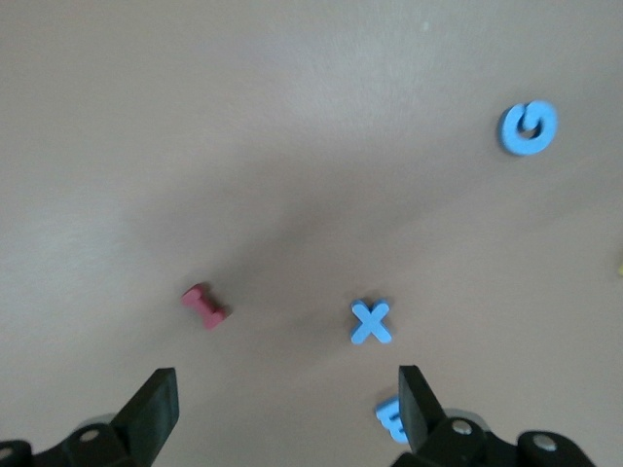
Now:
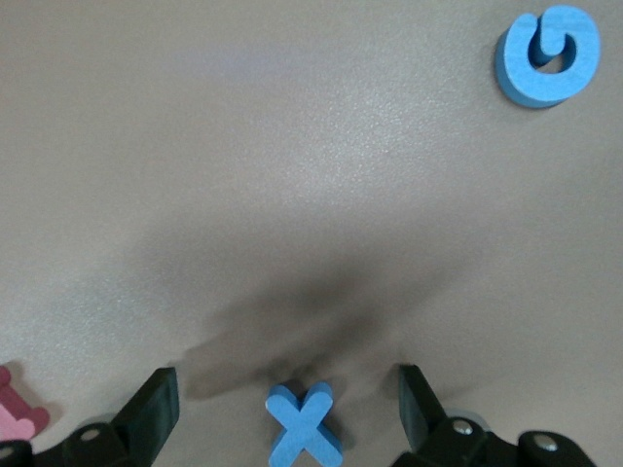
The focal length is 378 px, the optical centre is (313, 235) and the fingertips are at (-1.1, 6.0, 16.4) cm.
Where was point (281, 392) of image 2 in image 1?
[361, 303]
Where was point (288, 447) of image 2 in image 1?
[362, 331]
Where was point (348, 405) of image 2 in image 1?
[395, 311]
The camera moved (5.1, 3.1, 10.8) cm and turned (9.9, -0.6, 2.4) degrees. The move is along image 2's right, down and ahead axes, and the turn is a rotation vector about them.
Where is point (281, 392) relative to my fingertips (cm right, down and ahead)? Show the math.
In image 1: (361, 303)
Lens distortion: small
Without the rotation = (361, 303) rotated by (-9.9, 0.6, -2.4) degrees = (372, 371)
Disparity in x = 372 - 281 = 91 px
Pixels from centre = 372 - 313 = 59 px
Depth = (focal length * move right - pixels from centre * move ahead) / disparity = (378 * 5.1 - 59 * 10.8) / 91 = (1927.8 - 637.2) / 91 = 1290.6 / 91 = 14.2 cm
Right of the camera = (x - centre x) * depth / focal length = (281 - 313) * 14.2 / 378 = -1.2 cm
Down from the camera = (y - centre y) * depth / focal length = (392 - 235) * 14.2 / 378 = 5.9 cm
From the fingertips = (right, down, depth) - fingertips = (-1.2, 5.9, 14.2) - (-1.1, 6.0, 16.4) = (-0.1, -0.1, -2.2) cm
Would closing now pinch that exact spot? yes
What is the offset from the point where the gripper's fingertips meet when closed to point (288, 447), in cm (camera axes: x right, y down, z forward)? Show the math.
In image 1: (362, 331)
Lens distortion: small
Without the rotation = (362, 331) rotated by (-9.9, 0.6, -2.4) degrees = (375, 402)
Disparity in x = 375 - 288 = 87 px
Pixels from centre = 375 - 313 = 62 px
Depth = (focal length * move right - pixels from centre * move ahead) / disparity = (378 * 5.1 - 62 * 10.8) / 87 = (1927.8 - 669.6) / 87 = 1258.2 / 87 = 14.5 cm
Right of the camera = (x - centre x) * depth / focal length = (288 - 313) * 14.5 / 378 = -1.0 cm
Down from the camera = (y - centre y) * depth / focal length = (447 - 235) * 14.5 / 378 = 8.1 cm
From the fingertips = (right, down, depth) - fingertips = (-1.0, 8.1, 14.5) - (-1.1, 6.0, 16.4) = (0.1, 2.1, -1.9) cm
Would closing now pinch that exact spot? no
